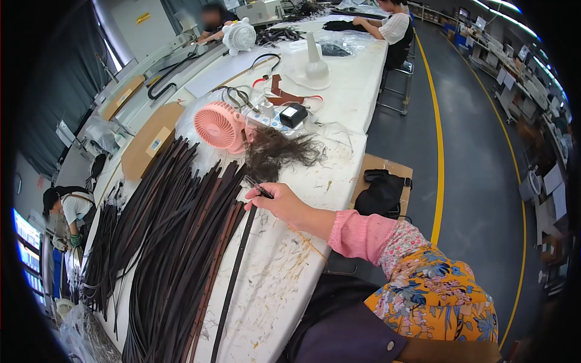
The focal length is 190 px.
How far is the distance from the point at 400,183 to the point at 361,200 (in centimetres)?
20.5

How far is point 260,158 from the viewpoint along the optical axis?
51.9 cm

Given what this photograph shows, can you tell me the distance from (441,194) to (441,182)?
0.386 ft

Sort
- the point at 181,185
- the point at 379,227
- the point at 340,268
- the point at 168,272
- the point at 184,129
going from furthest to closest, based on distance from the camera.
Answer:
1. the point at 340,268
2. the point at 184,129
3. the point at 181,185
4. the point at 168,272
5. the point at 379,227

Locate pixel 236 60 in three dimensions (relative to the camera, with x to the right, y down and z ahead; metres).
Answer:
(-0.443, -0.897, 1.020)

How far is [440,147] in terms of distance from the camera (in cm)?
135.2

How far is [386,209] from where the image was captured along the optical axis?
0.601 metres

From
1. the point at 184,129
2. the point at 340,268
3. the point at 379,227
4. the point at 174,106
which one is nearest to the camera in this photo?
the point at 379,227

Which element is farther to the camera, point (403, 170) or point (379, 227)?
point (403, 170)

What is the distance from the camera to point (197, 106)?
0.596 meters

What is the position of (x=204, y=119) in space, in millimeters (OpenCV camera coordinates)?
(-256, -186, 430)

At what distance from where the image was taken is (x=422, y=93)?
175.2 cm

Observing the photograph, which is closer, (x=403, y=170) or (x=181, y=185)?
(x=181, y=185)

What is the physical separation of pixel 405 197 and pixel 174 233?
0.848 m

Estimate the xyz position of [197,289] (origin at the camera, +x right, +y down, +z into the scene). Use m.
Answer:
(-0.259, 0.256, 0.367)

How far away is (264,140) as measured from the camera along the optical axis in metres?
0.552

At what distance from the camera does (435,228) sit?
103.3cm

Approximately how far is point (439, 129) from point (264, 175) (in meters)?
1.922

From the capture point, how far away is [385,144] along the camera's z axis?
1401 millimetres

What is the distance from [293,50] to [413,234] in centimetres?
72.7

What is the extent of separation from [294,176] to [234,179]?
0.172 metres

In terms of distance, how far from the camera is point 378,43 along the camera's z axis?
891 mm

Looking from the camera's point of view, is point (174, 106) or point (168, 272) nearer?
point (168, 272)
